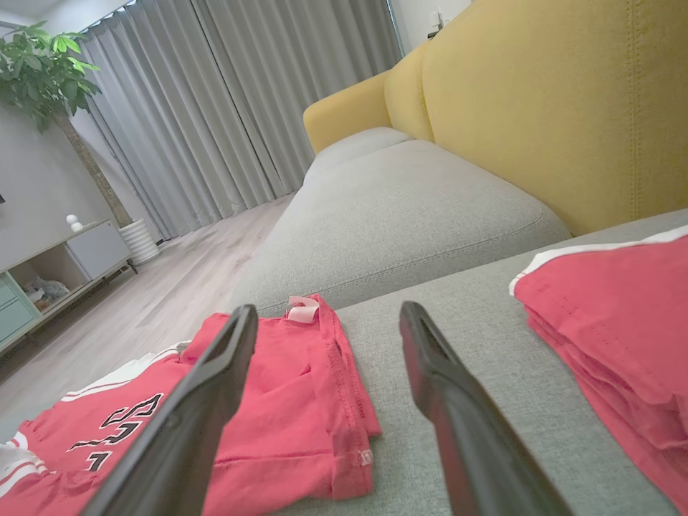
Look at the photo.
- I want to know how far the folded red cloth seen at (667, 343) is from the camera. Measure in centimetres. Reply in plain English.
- The folded red cloth seen at (667, 343) is at a depth of 16.1 centimetres.
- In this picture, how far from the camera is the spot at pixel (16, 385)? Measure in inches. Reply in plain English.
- In this image, the depth of the spot at pixel (16, 385) is roughly 60.9 inches.
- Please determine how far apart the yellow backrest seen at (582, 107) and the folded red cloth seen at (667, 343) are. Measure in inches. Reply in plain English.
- The real-world distance between the yellow backrest seen at (582, 107) and the folded red cloth seen at (667, 343) is approximately 16.9 inches.
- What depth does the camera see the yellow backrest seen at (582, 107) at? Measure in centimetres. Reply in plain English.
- The yellow backrest seen at (582, 107) lies at roughly 48.2 centimetres from the camera.
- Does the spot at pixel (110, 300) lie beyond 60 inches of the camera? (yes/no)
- Yes.
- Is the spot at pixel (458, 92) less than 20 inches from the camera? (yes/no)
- No.
